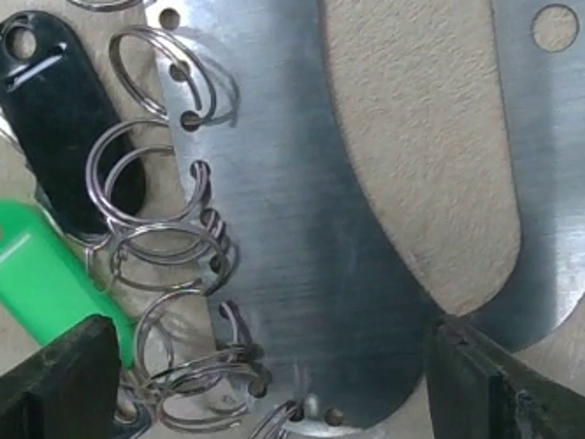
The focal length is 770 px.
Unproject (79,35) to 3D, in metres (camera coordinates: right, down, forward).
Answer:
(-0.043, -0.037, 0.157)

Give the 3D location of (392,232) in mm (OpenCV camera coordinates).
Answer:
(20, 3, 152)

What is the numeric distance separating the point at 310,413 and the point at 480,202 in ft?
0.190

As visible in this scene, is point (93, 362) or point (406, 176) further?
point (406, 176)

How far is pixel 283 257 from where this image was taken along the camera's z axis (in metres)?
0.157

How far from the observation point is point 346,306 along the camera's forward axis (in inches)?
6.18

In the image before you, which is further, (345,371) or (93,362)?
(345,371)

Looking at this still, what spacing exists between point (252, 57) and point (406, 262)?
51 mm

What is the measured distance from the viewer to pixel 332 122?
149mm

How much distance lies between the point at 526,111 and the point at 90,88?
85 mm

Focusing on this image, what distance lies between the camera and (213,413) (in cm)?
16.9

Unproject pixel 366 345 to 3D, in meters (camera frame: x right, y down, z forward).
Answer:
(0.015, 0.026, 0.158)

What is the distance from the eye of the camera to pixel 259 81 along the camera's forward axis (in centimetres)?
15.1

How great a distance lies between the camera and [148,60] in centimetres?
15.5

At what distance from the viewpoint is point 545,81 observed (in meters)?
0.140

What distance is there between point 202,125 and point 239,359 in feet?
0.166

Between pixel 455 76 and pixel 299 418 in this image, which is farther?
pixel 299 418

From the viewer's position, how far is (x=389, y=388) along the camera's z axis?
0.522 ft

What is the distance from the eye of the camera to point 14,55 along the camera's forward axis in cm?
15.9
